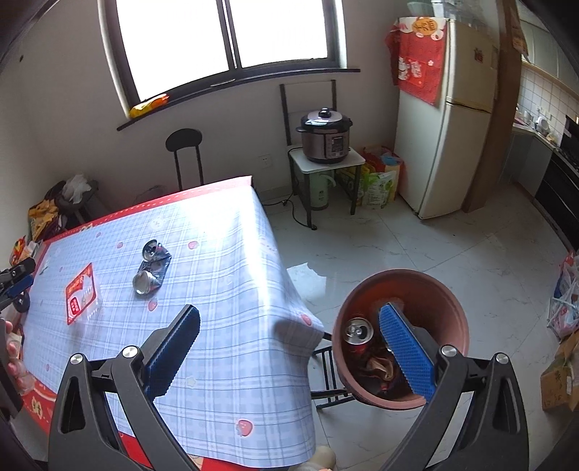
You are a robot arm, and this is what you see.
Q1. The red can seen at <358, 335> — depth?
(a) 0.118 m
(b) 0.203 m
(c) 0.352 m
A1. c

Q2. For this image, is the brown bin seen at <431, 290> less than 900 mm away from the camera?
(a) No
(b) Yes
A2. b

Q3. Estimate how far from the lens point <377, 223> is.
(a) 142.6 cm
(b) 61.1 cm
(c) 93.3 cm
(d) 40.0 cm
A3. a

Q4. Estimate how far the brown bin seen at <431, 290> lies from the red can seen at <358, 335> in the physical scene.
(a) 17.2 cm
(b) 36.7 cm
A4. a

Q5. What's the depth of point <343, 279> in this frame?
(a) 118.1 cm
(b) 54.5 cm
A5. a

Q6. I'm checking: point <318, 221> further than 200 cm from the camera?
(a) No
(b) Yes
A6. a

